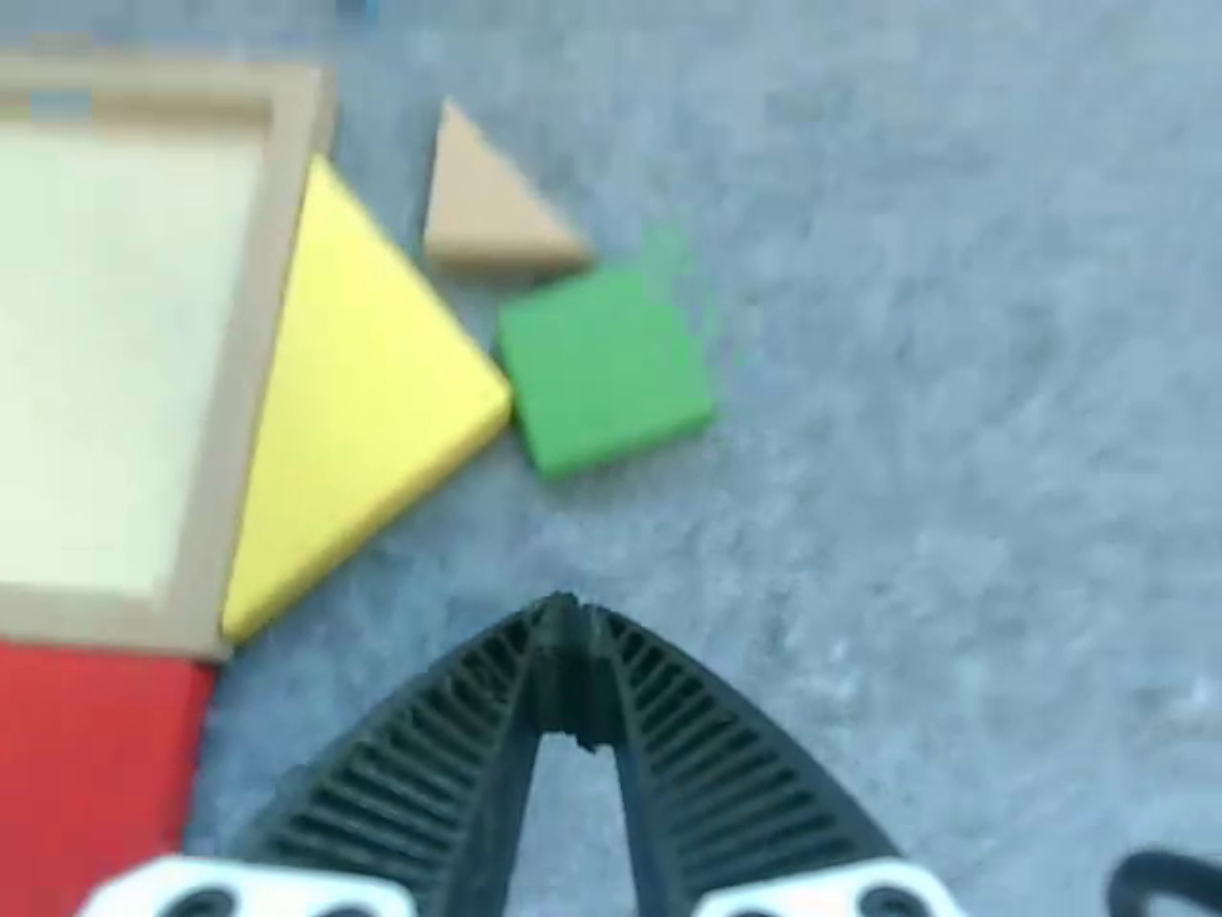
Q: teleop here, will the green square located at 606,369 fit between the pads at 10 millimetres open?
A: no
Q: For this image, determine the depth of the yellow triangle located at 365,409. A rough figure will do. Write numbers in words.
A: one hundred sixty-four millimetres
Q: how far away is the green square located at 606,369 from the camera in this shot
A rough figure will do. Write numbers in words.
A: one hundred sixty-three millimetres
